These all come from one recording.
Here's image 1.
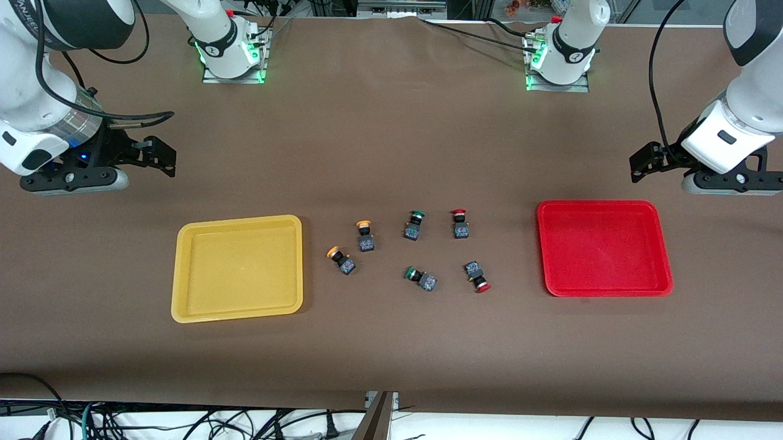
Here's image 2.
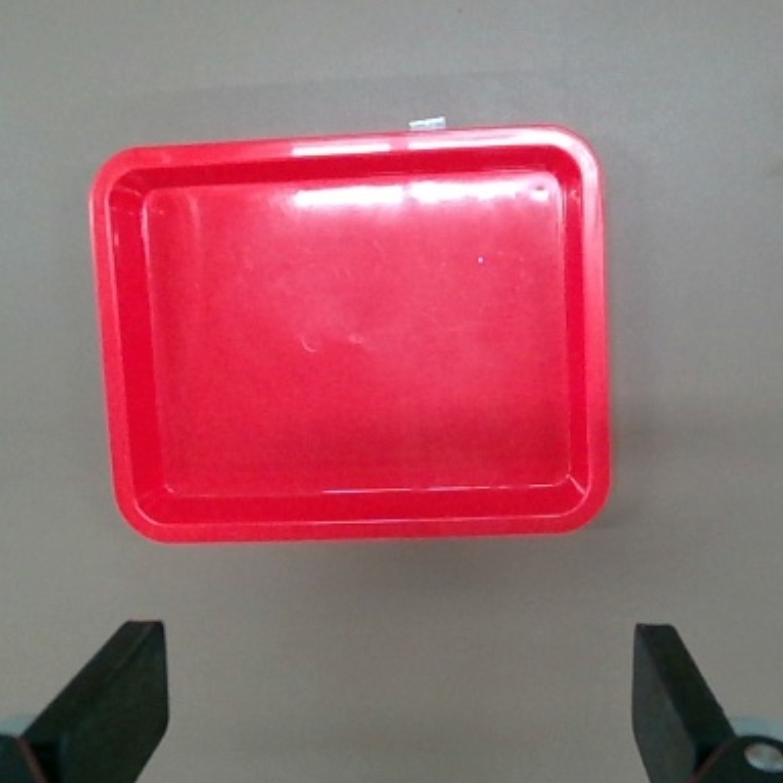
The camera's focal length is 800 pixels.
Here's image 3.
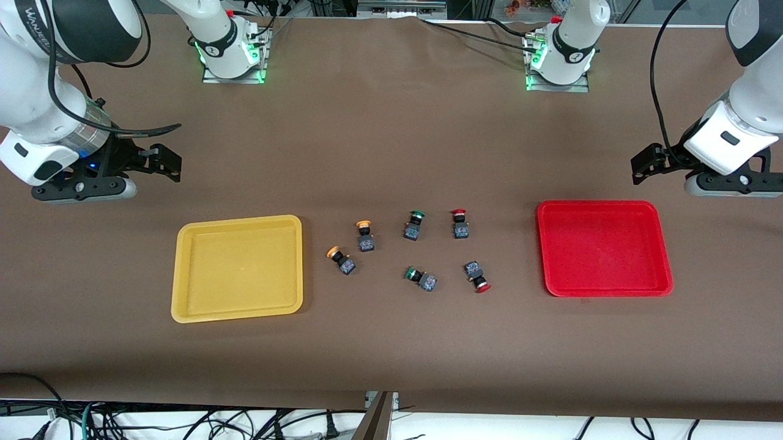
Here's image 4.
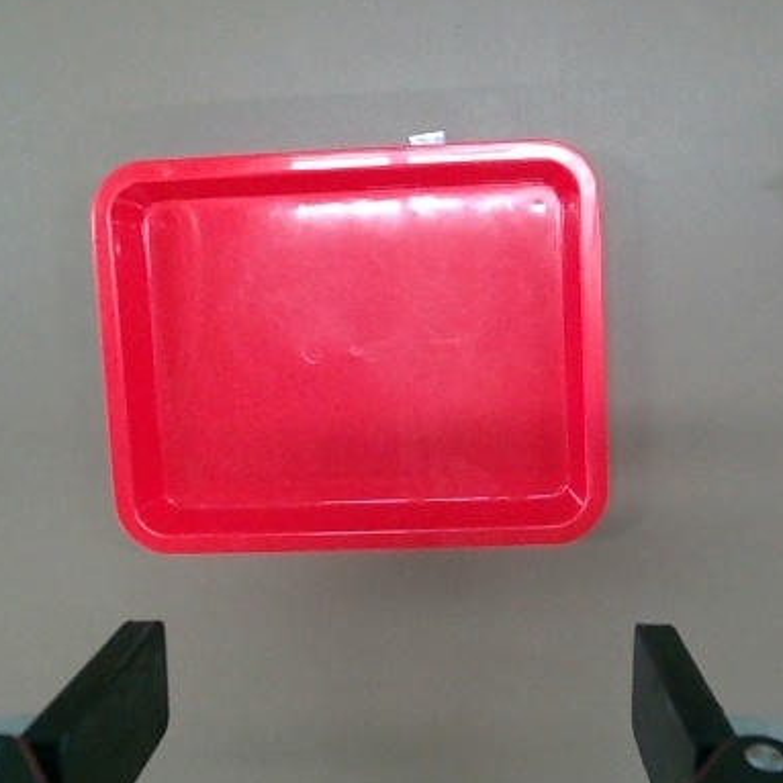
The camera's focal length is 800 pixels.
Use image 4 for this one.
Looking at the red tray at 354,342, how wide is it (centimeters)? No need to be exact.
33 cm.
